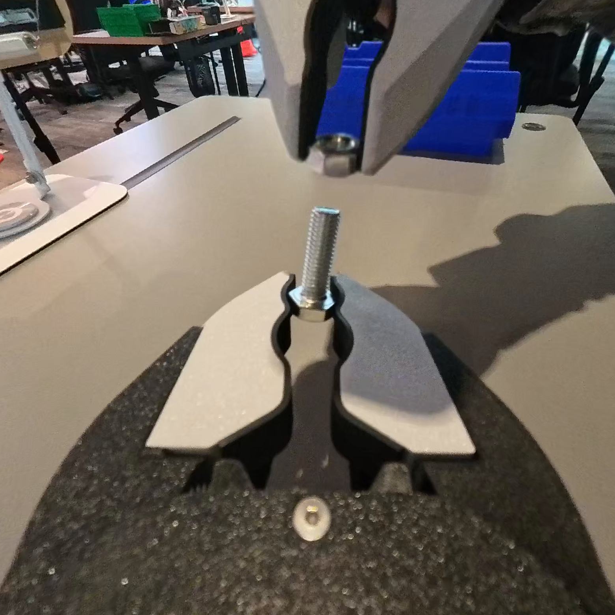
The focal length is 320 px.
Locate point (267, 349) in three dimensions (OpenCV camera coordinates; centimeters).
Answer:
(-1.1, 1.1, 8.7)

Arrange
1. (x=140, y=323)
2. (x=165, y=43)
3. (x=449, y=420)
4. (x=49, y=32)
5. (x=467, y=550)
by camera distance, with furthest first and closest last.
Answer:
(x=165, y=43)
(x=49, y=32)
(x=140, y=323)
(x=449, y=420)
(x=467, y=550)

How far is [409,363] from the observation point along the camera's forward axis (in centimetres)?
8.4

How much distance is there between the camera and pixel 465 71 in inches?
14.53

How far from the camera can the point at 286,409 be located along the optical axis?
0.239ft

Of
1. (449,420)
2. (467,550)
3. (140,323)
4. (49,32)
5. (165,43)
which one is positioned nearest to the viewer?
(467,550)

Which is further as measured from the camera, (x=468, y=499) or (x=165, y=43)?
(x=165, y=43)

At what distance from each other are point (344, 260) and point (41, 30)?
389mm

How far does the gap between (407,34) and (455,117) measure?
422 millimetres

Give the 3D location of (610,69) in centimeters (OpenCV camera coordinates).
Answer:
(340.8, -268.2, 341.6)

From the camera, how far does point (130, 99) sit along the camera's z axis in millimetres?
3642

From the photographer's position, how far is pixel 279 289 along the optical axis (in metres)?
0.112

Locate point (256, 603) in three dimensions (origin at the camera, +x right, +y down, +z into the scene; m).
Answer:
(-0.007, 0.038, 0.042)

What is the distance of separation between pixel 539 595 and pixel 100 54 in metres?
3.084

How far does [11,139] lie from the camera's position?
2861mm

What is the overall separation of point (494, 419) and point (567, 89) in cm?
228.0

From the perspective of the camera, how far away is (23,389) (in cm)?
22.4

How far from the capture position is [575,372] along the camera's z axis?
20.7 centimetres

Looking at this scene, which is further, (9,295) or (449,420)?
(9,295)

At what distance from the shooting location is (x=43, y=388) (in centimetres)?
22.4

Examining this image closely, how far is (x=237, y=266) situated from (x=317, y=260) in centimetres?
21.2

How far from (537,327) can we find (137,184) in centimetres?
49.1

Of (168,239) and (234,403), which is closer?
(234,403)
